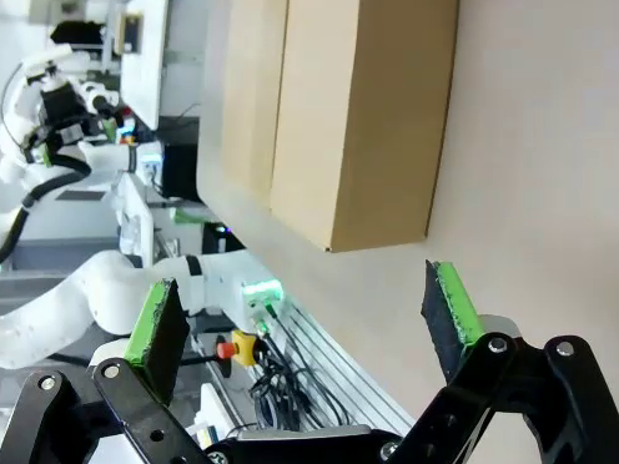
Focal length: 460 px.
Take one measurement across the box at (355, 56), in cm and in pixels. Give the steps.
True size ≈ 14.5 cm
Endpoints: (284, 50), (452, 65)
Size in pixels = √((452 − 284)² + (65 − 50)²) = 169 px
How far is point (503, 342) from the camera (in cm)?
9.4
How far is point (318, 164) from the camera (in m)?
0.351
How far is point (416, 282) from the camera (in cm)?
40.3
